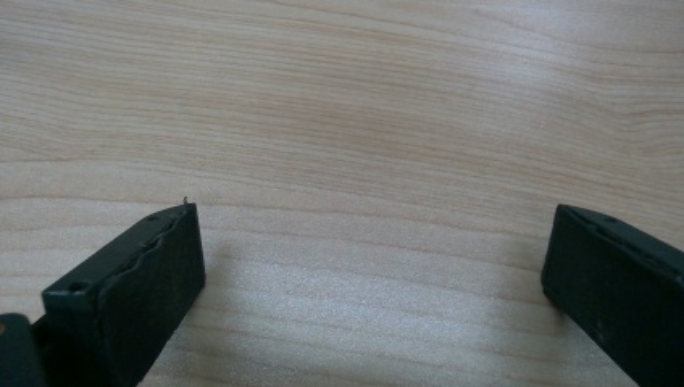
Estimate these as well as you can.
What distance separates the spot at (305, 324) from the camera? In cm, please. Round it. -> About 9 centimeters.
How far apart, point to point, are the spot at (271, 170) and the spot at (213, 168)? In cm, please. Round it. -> About 2 centimeters.
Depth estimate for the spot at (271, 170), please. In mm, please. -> About 112 millimeters.
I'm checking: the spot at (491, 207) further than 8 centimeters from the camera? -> Yep.
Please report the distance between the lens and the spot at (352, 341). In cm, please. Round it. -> About 9 centimeters.
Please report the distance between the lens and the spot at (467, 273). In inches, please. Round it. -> About 4 inches.
